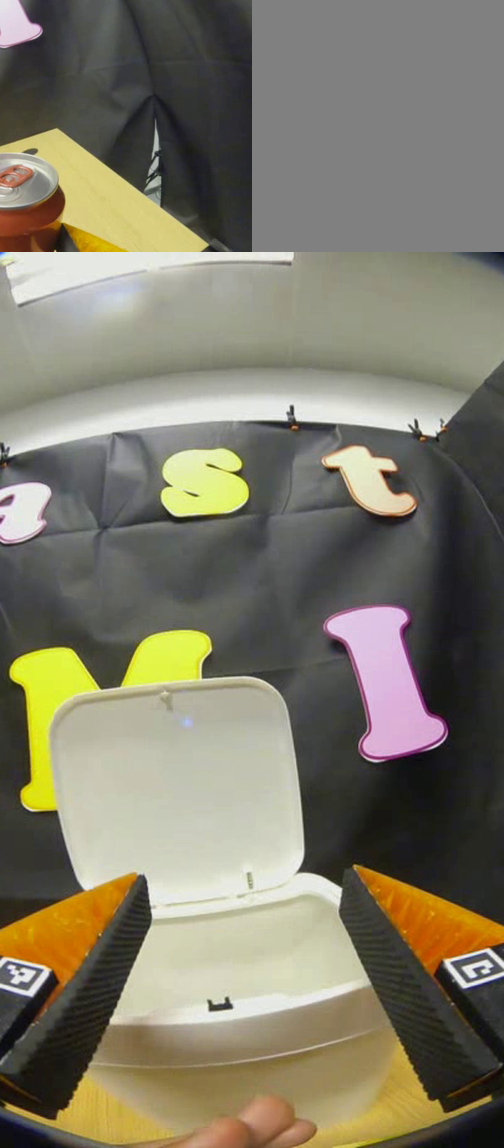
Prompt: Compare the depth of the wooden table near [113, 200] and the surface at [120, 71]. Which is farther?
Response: The surface at [120, 71] lies farther out.

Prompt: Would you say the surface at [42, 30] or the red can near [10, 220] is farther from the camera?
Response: The surface at [42, 30], it's more distant.

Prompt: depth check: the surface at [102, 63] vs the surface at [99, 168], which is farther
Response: It's the surface at [102, 63].

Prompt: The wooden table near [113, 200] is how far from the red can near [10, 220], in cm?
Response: It's about 32.5 centimeters.

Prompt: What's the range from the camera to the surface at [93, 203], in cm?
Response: It's about 37.7 centimeters away.

